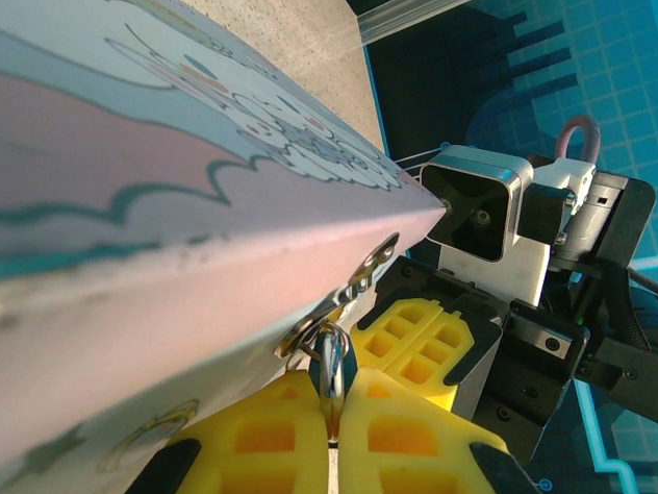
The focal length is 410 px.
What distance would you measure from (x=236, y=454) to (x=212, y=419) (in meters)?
0.01

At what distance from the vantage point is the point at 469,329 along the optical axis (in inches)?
6.70

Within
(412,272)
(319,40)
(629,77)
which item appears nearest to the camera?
(412,272)

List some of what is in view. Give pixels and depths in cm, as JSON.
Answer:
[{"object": "padlock", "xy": [351, 364], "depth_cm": 8.7}]

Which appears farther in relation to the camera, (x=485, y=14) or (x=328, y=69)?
(x=485, y=14)

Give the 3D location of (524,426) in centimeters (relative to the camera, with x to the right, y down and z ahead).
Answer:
(8.9, 8.2, 18.4)

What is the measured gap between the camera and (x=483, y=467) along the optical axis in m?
0.06

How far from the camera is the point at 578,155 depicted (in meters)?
0.60

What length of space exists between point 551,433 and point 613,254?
19.51 inches

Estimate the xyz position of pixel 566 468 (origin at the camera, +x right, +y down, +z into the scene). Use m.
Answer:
(0.353, 0.329, 0.596)

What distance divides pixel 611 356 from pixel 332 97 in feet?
1.26

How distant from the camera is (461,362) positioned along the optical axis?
15.6cm

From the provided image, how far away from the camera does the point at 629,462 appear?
1.849 ft

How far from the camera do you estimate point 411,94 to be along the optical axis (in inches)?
28.32

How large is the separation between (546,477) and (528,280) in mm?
586

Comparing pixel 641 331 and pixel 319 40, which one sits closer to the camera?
pixel 641 331

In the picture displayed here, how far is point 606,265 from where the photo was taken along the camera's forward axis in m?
0.23

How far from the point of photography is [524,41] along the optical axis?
643 mm
